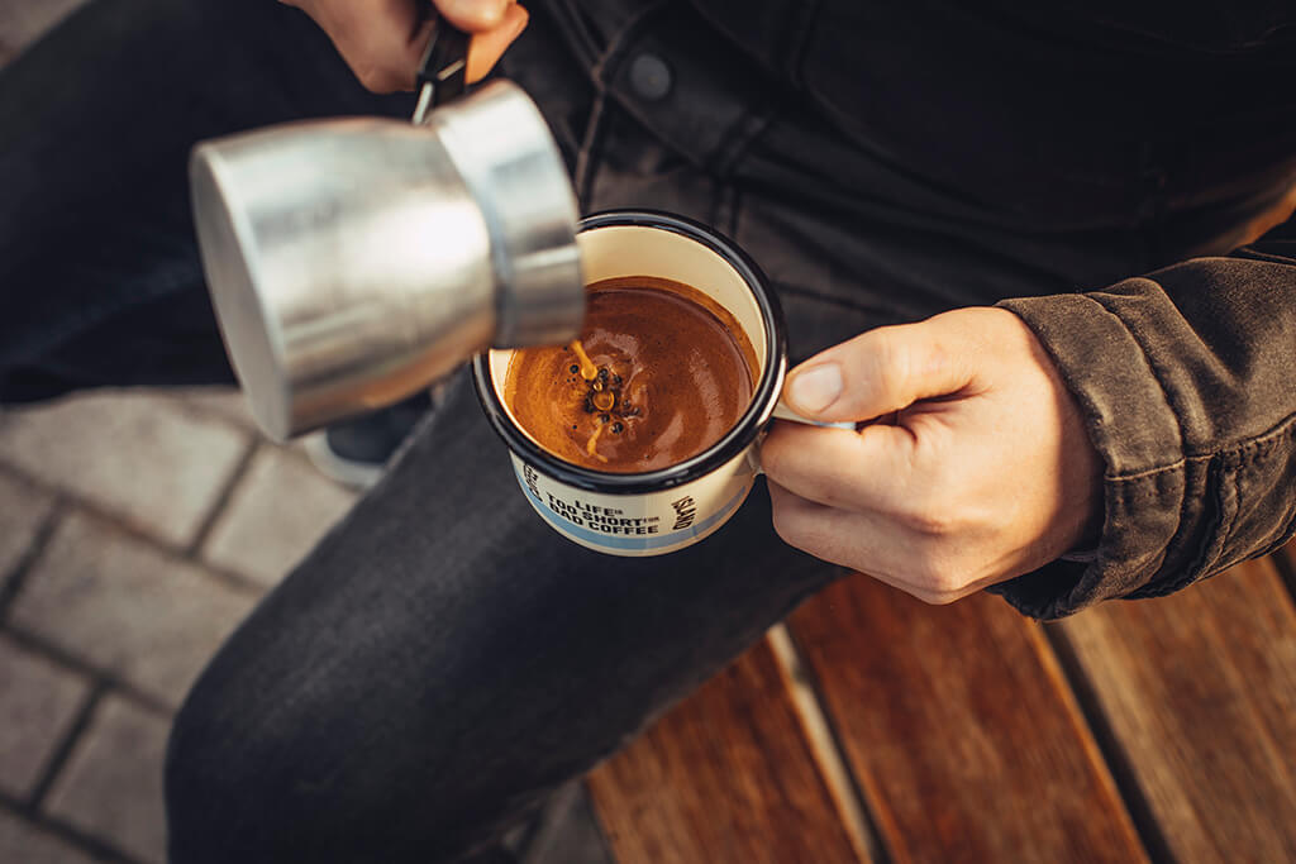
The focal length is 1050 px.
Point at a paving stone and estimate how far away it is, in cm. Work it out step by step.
Pixel: (125, 606)
Edge pixels: (31, 573), (219, 640)
Size in the image = sqrt((219 - 31)^2 + (640 - 573)^2) = 200 px
Real size: about 14.5 cm
Depth = focal length * real size / size in the image = 1050 * 14.5 / 200 = 76.1 cm
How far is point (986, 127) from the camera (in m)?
0.41
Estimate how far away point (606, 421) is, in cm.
39.0
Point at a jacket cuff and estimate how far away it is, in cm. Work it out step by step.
Pixel: (1121, 450)
Edge pixels: (1100, 292), (1114, 596)
Size in the image = sqrt((1114 - 1100)^2 + (596 - 292)^2) = 304 px
Real size: about 10.0 cm
Depth = focal length * real size / size in the image = 1050 * 10.0 / 304 = 34.5 cm
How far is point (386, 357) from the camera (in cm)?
25.4
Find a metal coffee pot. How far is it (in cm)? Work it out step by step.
Pixel: (387, 248)
Edge pixels: (220, 318), (562, 170)
Size in the image = sqrt((562 - 220)^2 + (318 - 170)^2) = 373 px
Real size: about 8.9 cm
Depth = focal length * real size / size in the image = 1050 * 8.9 / 373 = 25.1 cm
